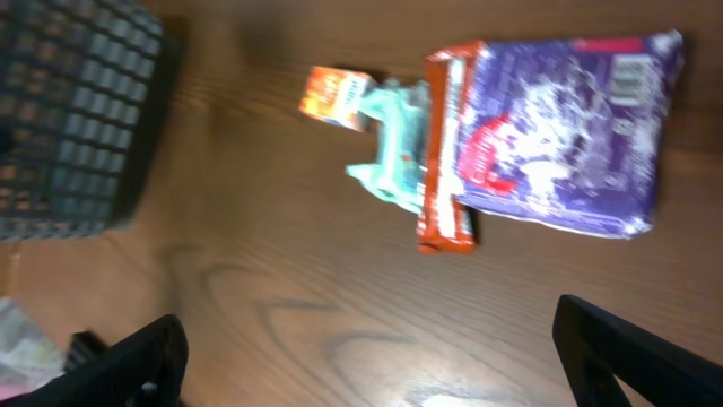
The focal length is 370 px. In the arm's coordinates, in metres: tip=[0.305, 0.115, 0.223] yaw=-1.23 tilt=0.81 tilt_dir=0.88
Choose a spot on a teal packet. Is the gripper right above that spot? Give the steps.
Teal packet: pixel (395, 105)
Where the gripper would land: (498, 307)
Offset right in the image ≈ -0.062 m
Offset up in the image ≈ 0.169 m
Image right, in the arm's axes = (cos(yaw), sin(yaw)) = (cos(-1.23), sin(-1.23)) = (0.334, -0.942)
Image up, in the arm's axes = (-sin(yaw), cos(yaw)) = (0.942, 0.334)
Move = offset right · image right + offset up · image up = -0.062 · (0.334, -0.942) + 0.169 · (0.942, 0.334) = (0.138, 0.115) m
Target = tip + move = (0.305, 0.115) + (0.138, 0.115) = (0.443, 0.230) m
Distance to move = √(0.138² + 0.115²) = 0.180 m
Lined up (within 0.02 m)? 0.180 ≥ 0.02, so no
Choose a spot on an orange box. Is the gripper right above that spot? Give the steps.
Orange box: pixel (337, 86)
Where the gripper would land: (498, 307)
Offset right in the image ≈ -0.130 m
Offset up in the image ≈ 0.213 m
Image right, in the arm's axes = (cos(yaw), sin(yaw)) = (cos(-1.23), sin(-1.23)) = (0.334, -0.942)
Image up, in the arm's axes = (-sin(yaw), cos(yaw)) = (0.942, 0.334)
Move = offset right · image right + offset up · image up = -0.130 · (0.334, -0.942) + 0.213 · (0.942, 0.334) = (0.157, 0.194) m
Target = tip + move = (0.305, 0.115) + (0.157, 0.194) = (0.462, 0.309) m
Distance to move = √(0.157² + 0.194²) = 0.250 m
Lined up (within 0.02 m)? 0.250 ≥ 0.02, so no
